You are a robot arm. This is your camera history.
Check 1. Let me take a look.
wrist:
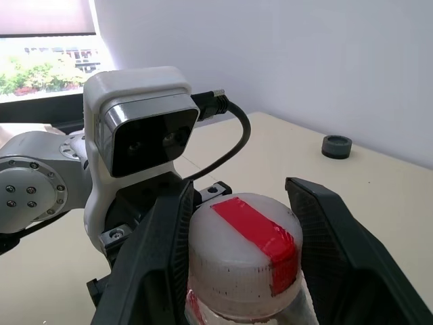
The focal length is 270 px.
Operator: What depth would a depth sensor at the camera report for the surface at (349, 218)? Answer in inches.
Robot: 2.7
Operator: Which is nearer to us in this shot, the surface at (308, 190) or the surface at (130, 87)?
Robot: surface at (308, 190)
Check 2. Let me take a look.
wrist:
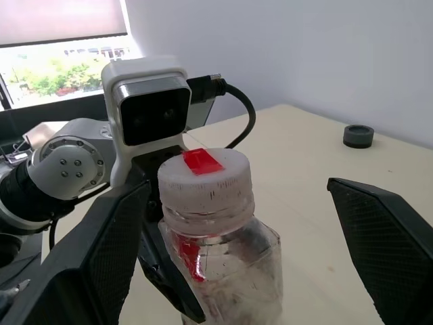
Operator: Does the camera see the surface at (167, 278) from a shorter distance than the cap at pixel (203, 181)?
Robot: Nope.
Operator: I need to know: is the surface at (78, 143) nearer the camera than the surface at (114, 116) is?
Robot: Nope.
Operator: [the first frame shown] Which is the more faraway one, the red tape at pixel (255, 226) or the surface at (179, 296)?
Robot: red tape at pixel (255, 226)
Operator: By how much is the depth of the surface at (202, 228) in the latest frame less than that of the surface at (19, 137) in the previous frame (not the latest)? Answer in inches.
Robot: 4.1
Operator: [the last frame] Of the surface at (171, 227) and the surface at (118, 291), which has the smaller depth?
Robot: surface at (118, 291)
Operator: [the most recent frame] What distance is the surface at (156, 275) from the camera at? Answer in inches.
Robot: 5.0
